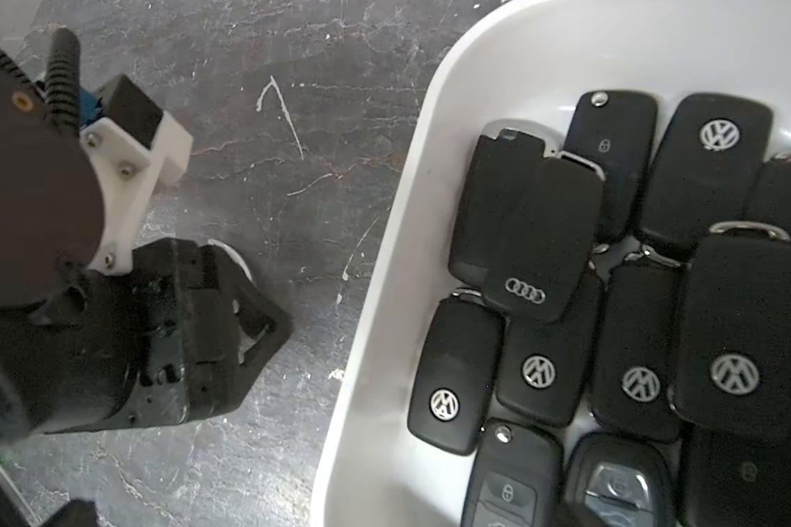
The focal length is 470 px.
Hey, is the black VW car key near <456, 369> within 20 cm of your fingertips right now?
Yep
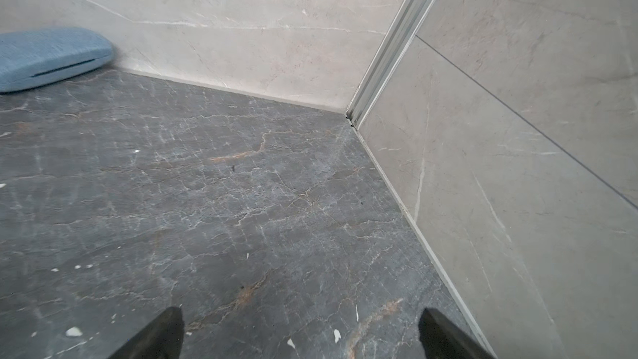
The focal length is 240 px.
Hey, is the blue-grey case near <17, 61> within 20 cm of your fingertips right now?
Nope
